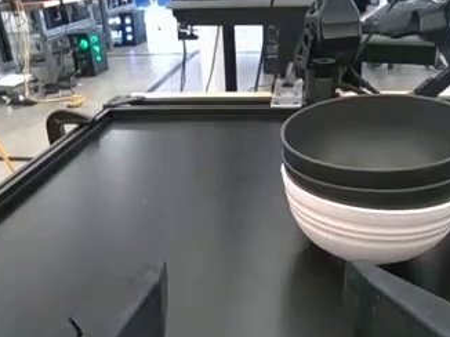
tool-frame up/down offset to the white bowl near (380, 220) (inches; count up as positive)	-2.2
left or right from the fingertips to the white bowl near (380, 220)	right
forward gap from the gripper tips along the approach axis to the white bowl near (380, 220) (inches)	7.2
